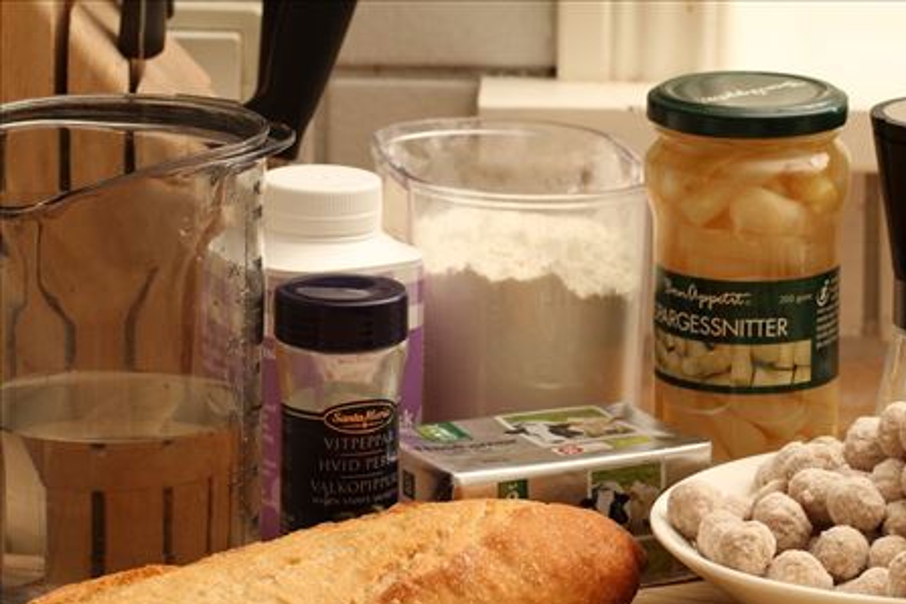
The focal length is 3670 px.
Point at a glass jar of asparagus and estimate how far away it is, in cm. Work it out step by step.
Position in the image: (744, 258)
Edge pixels: (744, 76), (748, 453)
Span in pixels = √((748 − 744)² + (453 − 76)²) = 377 px
True span ≈ 13.0 cm
Distance = focal length × true span / span in pixels = 3670 × 13.0 / 377 = 126.6 cm
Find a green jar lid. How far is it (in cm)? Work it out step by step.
Position in the image: (746, 104)
Edge pixels: (647, 104), (848, 106)
Span in pixels = √((848 − 647)² + (106 − 104)²) = 201 px
True span ≈ 6.9 cm
Distance = focal length × true span / span in pixels = 3670 × 6.9 / 201 = 126.0 cm
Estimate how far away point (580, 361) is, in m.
1.312
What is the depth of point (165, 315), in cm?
120.1
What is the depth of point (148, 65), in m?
1.348
